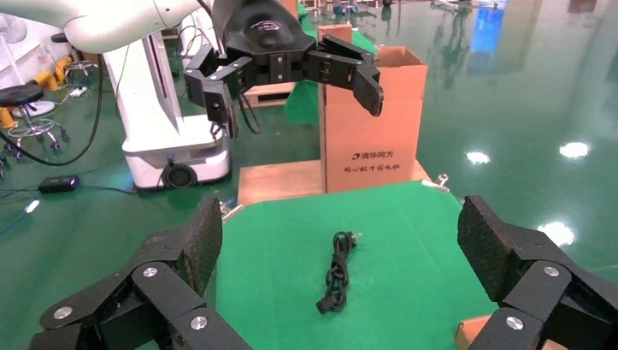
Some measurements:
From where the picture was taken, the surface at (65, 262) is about 1.691 m away.
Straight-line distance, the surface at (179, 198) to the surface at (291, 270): 1.502 m.
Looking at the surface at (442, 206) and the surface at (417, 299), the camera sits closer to the surface at (417, 299).
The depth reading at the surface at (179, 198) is 2.062 m.
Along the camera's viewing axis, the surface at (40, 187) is 2.140 m out.
